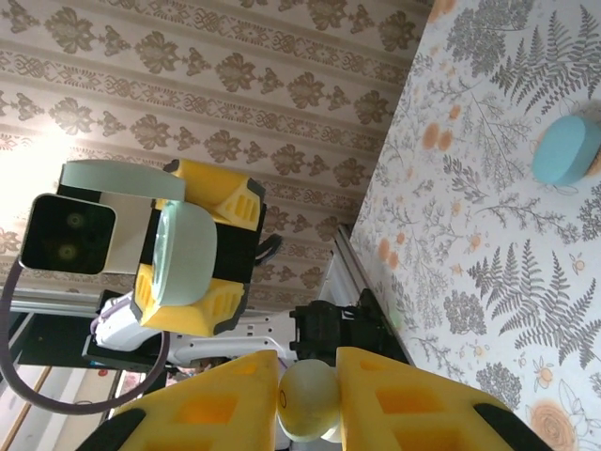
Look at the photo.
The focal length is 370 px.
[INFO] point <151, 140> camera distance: 28 inches
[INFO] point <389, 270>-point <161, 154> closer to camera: point <389, 270>
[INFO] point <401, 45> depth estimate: 27 inches
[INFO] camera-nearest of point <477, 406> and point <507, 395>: point <477, 406>
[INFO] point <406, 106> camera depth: 25 inches
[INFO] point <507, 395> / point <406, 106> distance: 18 inches
